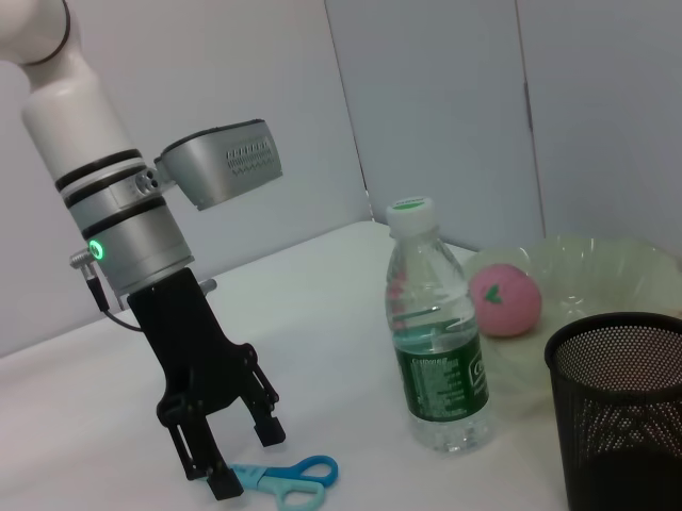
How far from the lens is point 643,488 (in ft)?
1.068

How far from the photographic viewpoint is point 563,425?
13.62 inches

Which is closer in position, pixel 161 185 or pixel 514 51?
pixel 161 185

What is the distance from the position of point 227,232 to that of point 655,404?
27.49 inches

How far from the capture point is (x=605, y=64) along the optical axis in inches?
20.90

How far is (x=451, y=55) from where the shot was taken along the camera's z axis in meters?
0.700

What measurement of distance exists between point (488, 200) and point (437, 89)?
14.1cm

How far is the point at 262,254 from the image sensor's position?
0.956m

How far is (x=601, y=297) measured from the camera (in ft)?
1.927

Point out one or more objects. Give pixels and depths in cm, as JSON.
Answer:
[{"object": "plate", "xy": [607, 272], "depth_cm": 58.3}, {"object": "bottle", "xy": [436, 341], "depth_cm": 42.4}, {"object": "pen holder", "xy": [622, 405], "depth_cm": 31.1}]

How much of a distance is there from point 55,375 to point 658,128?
65.6 centimetres

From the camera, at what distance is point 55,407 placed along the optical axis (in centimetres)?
65.9

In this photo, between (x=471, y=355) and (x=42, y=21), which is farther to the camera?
(x=471, y=355)

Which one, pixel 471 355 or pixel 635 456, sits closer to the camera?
pixel 635 456

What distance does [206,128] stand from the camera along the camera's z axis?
2.848ft

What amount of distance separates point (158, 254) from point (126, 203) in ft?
0.122

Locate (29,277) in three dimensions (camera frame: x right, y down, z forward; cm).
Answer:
(-39.9, 2.6, 81.6)

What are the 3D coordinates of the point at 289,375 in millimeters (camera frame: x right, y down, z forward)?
(-56, 113, 613)
